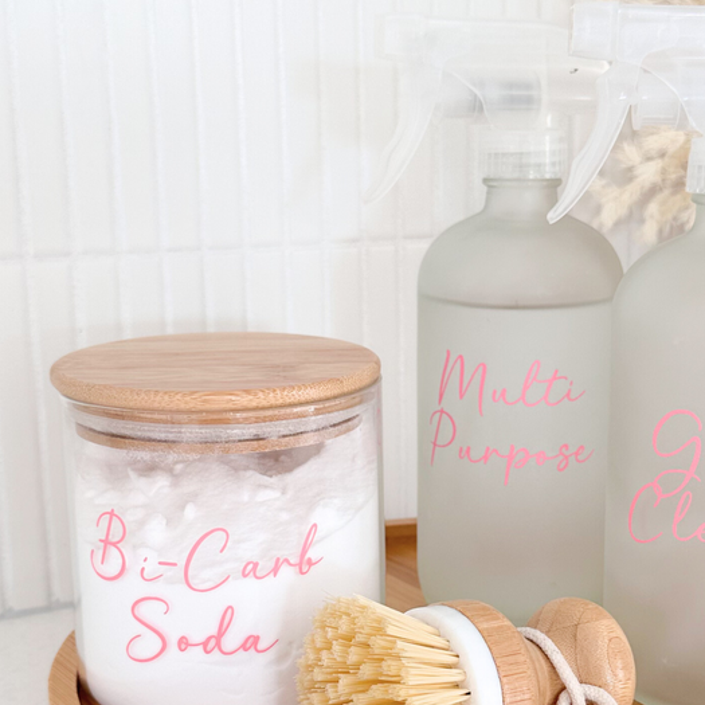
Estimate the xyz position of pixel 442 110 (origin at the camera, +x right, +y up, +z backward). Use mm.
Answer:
(41, 107, -599)

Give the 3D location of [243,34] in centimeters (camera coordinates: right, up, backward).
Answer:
(-5, 16, -68)

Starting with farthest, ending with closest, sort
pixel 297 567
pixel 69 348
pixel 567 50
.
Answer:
pixel 69 348
pixel 567 50
pixel 297 567

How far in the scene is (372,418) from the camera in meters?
0.51

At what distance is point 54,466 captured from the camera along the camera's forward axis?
676 mm

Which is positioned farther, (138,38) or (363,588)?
(138,38)

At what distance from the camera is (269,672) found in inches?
19.1

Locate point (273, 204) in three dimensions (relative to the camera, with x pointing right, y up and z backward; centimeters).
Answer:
(-4, 7, -70)

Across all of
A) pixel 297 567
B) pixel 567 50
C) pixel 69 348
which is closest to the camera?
pixel 297 567

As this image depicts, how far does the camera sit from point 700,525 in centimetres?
49

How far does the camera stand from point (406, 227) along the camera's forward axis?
2.39 ft

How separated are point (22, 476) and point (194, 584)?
0.75 feet

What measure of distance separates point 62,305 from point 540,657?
323 millimetres

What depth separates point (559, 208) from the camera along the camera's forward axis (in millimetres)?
490

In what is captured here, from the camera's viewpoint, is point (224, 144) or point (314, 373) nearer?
point (314, 373)

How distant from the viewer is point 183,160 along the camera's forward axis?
26.6 inches

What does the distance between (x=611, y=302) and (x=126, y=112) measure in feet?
0.84

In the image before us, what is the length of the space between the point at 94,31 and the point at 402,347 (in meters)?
0.23

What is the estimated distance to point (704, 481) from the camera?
0.49 meters

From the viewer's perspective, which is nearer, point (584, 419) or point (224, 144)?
point (584, 419)

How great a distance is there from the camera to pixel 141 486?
1.55ft

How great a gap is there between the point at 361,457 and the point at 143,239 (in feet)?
0.73
